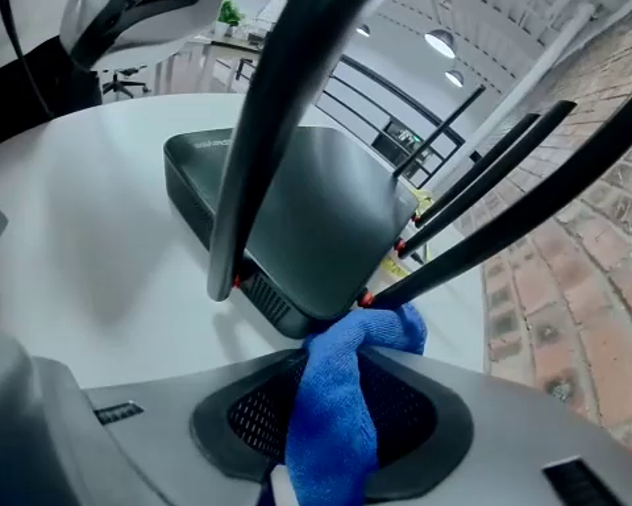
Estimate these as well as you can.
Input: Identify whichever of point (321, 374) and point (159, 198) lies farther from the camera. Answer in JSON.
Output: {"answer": "point (159, 198)"}
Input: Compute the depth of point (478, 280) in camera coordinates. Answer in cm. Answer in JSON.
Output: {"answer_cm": 30.9}
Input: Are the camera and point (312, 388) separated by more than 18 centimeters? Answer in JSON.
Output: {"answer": false}
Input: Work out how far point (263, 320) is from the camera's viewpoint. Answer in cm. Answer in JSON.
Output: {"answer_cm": 13.0}
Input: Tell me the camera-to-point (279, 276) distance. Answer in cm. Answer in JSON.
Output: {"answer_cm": 10.6}
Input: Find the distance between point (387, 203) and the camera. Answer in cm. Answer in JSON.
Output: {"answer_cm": 20.5}
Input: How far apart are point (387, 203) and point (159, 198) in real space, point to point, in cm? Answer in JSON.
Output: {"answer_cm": 22.0}
